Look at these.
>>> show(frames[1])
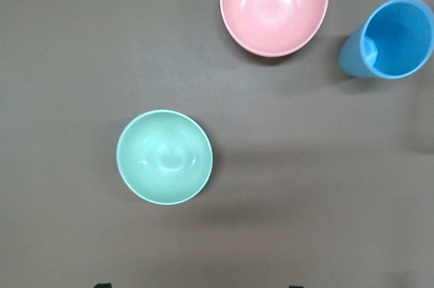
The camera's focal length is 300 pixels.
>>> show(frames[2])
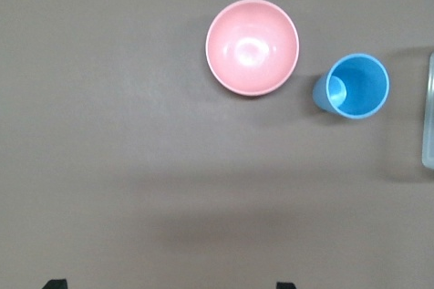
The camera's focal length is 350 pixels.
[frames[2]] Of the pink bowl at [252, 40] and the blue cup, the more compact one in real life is the blue cup.
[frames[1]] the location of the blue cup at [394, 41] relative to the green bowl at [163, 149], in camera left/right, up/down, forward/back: 13 inches to the right, 5 inches up and 3 inches back
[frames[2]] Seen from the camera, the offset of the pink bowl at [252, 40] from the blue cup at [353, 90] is 6 inches to the left, 3 inches up and 0 inches forward.
